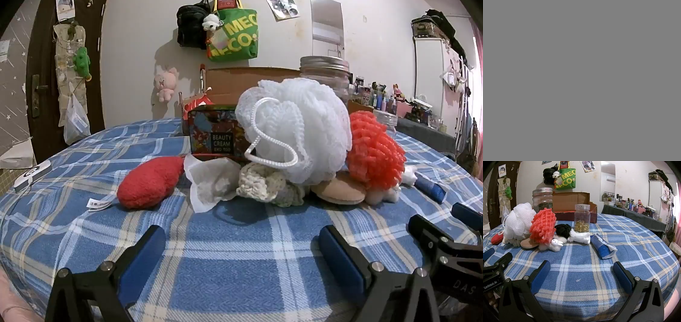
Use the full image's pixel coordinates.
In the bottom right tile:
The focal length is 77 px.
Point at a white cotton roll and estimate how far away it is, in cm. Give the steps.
Location: (580, 236)
Opposite edges: (569, 235), (590, 239)
Size in the image = sqrt((590 - 569)^2 + (239 - 235)^2) = 21 px
True size: about 4.4 cm
Depth = focal length * true size / size in the image = 77 * 4.4 / 21 = 16.1 cm
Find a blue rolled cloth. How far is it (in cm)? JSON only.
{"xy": [602, 246], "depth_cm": 13.2}
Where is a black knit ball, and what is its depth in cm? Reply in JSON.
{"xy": [562, 230], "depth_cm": 16.1}
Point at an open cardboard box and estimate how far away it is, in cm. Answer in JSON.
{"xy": [572, 204], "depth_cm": 48.2}
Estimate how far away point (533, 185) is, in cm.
96.0
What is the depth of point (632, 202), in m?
1.063
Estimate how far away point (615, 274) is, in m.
0.092
